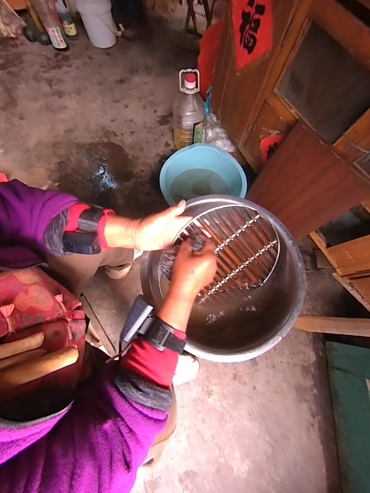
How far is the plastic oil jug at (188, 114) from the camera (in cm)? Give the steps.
Opposite edges: (188, 68), (188, 146)
Physical size ≈ 40.1 cm
Apparent size = 146 − 68 = 78 px
Focal length ≈ 180 px
Distance = focal length × physical size ÷ apparent size = 180 × 40.1 ÷ 78 = 92.5 cm
